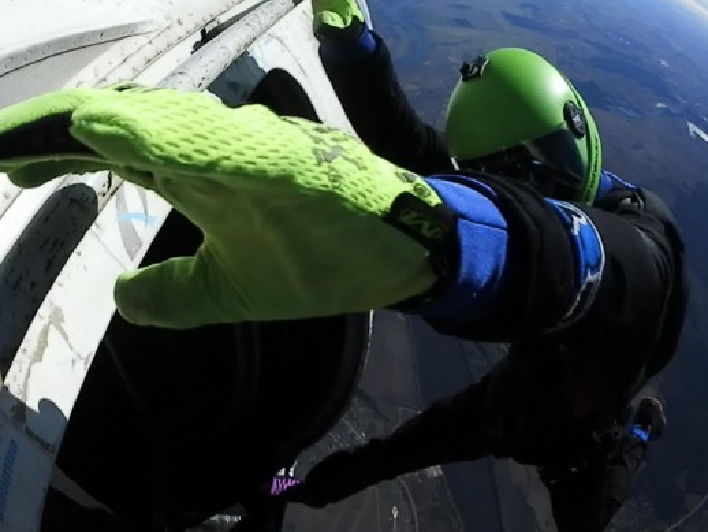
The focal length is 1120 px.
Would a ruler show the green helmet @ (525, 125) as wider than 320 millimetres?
No.

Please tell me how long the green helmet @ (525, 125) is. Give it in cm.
31.6

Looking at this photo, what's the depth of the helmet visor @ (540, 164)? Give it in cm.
195.5

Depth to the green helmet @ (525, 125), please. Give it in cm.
200.0

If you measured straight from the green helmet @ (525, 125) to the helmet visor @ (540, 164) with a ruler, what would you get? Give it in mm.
90

